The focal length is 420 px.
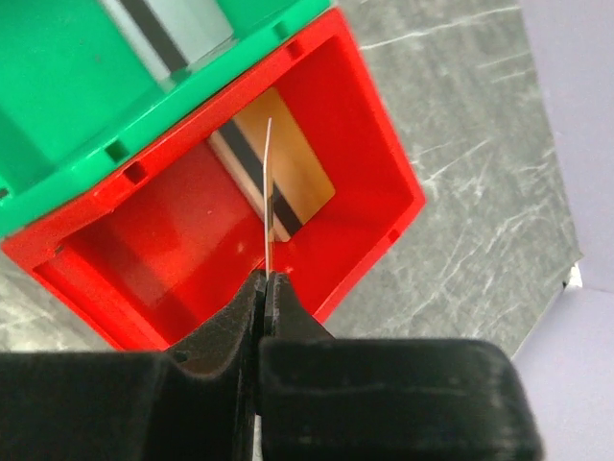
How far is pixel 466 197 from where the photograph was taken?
0.401m

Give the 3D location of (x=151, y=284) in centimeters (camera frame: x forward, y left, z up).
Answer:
(23.5, 9.0, -3.1)

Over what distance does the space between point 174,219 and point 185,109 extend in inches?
3.68

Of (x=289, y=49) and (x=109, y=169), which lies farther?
(x=289, y=49)

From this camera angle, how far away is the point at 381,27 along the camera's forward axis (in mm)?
316

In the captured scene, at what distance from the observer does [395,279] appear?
357 mm

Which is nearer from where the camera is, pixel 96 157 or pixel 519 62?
pixel 96 157

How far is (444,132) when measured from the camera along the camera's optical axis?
0.372 meters

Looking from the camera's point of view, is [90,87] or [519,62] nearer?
[90,87]

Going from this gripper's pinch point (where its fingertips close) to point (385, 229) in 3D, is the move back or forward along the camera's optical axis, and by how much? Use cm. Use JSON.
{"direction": "forward", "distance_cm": 8.7}

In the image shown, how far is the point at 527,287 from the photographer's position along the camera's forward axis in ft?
1.596

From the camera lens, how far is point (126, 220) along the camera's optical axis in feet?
0.730

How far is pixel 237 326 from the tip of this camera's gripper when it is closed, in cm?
5.9

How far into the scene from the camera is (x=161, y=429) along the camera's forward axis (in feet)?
0.113

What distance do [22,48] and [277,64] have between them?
12.2cm

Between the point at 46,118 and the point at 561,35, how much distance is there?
17.75 inches

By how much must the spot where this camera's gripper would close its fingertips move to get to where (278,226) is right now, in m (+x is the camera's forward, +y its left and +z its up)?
(0.125, 0.006, 0.021)

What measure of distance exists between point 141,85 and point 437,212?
10.58 inches

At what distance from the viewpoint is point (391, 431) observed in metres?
0.029

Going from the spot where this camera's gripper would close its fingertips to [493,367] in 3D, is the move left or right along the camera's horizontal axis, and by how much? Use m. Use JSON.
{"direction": "right", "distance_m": 0.028}

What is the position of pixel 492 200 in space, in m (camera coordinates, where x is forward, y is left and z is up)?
(0.426, -0.186, 0.030)

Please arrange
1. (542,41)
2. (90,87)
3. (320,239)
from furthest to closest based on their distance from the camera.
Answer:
(542,41) → (320,239) → (90,87)

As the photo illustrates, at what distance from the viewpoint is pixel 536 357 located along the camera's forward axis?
0.532 meters

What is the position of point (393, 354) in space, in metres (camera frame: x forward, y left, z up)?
(0.033, -0.007, -0.010)

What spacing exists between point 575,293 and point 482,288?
243 mm

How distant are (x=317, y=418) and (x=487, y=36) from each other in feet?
1.449

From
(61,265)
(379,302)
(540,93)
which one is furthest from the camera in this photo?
(540,93)
